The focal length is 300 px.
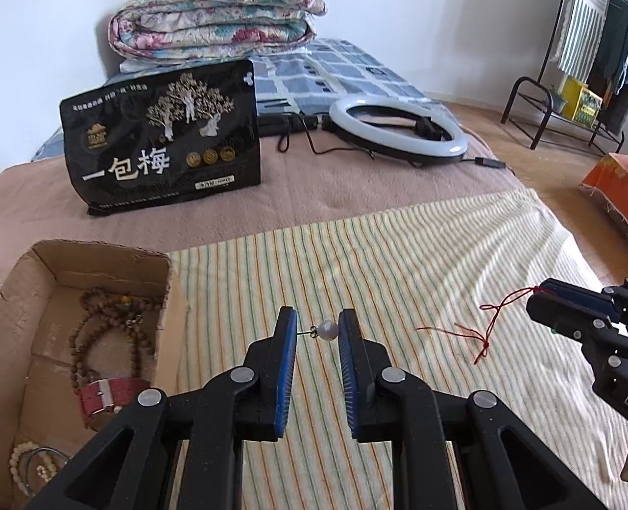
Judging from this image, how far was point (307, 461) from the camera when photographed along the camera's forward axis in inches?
6.81

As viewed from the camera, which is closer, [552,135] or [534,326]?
[534,326]

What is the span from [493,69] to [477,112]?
349mm

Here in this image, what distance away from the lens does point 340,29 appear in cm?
121.2

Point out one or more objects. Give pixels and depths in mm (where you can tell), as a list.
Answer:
- black bag (164,141): 291 mm
- striped cloth (411,245): 311 mm
- small pearl stud (326,331): 120 mm
- red strap (110,394): 133 mm
- ring light (398,126)

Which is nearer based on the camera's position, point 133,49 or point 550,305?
point 550,305

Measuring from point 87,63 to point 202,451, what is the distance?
1.07m

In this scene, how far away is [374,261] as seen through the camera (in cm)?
29.1

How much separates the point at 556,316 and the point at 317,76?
2.661 feet

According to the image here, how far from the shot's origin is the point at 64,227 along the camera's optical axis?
0.936ft

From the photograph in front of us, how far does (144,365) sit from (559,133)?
277.1cm

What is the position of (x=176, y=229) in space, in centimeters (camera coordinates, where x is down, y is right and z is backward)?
(-2.6, -14.9, -30.3)

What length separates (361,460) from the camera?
0.576 feet

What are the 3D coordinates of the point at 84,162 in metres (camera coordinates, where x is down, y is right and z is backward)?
(-0.101, -0.259, -0.258)

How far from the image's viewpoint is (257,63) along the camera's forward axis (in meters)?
0.78

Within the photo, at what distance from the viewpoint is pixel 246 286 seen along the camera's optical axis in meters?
0.26

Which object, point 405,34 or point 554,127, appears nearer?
point 405,34

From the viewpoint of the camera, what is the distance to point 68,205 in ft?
1.02
